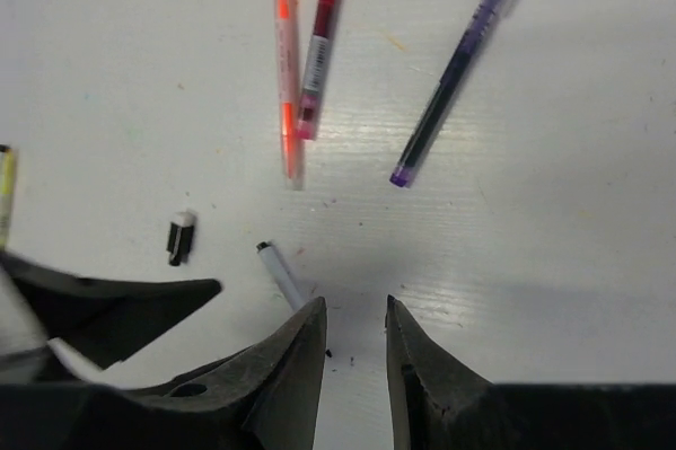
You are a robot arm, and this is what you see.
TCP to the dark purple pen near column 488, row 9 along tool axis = 149mm
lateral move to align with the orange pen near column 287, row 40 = 46mm to the left
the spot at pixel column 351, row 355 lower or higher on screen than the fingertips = lower
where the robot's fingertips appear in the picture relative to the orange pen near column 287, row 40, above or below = below
